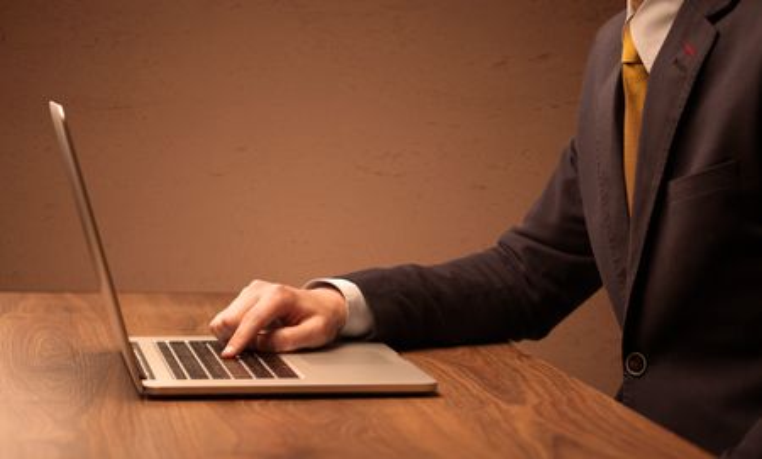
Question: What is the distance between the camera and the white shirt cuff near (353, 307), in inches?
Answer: 56.7 inches

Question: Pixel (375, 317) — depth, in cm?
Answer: 145.0 centimetres

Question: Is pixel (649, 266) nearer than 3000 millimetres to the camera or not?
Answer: yes

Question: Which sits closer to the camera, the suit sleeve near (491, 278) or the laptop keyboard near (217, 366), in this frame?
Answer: the laptop keyboard

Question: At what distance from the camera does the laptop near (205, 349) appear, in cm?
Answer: 135.1 centimetres

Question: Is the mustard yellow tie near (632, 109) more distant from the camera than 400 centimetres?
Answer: no

